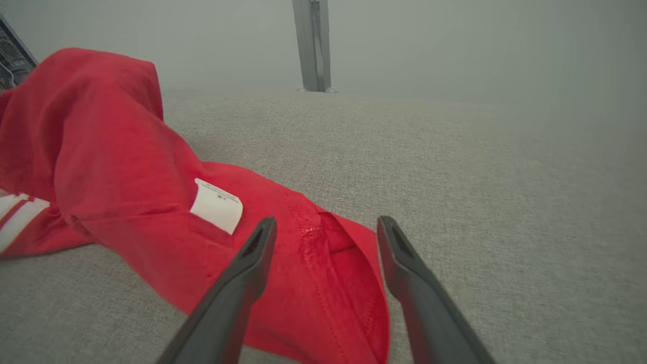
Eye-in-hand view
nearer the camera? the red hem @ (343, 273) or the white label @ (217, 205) white label
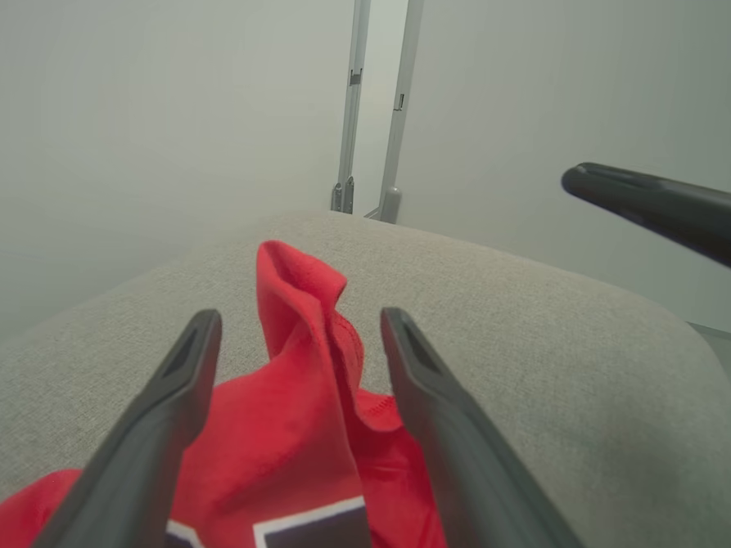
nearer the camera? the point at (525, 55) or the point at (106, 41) point at (106, 41)
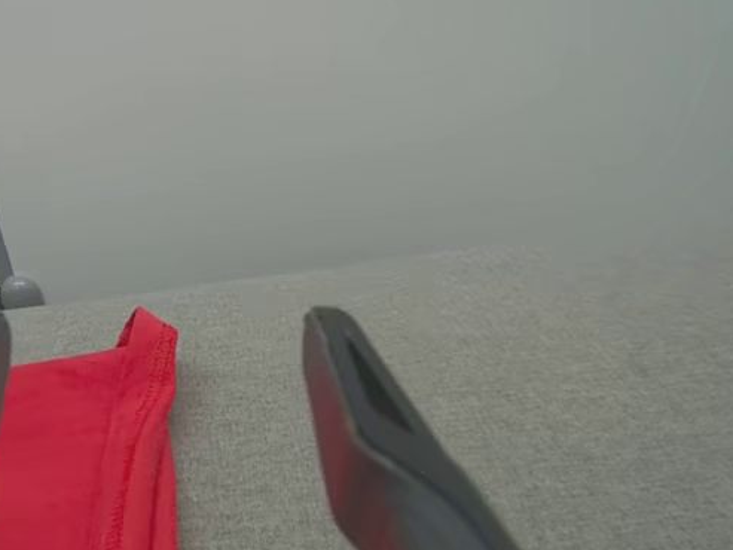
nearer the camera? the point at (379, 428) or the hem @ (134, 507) point at (379, 428)
